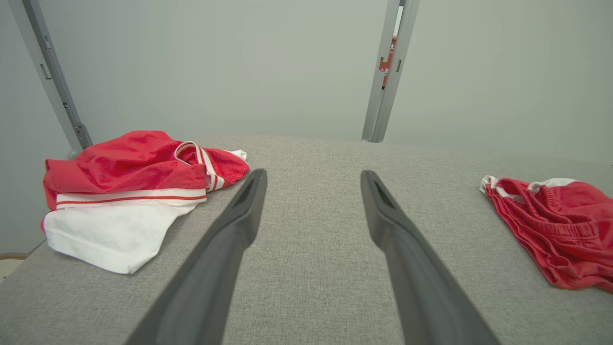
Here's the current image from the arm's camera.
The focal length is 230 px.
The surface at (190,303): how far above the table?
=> 5.5 in
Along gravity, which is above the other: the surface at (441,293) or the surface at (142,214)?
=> The surface at (441,293)
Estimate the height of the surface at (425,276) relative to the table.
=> 5.7 in
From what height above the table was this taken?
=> 7.9 in
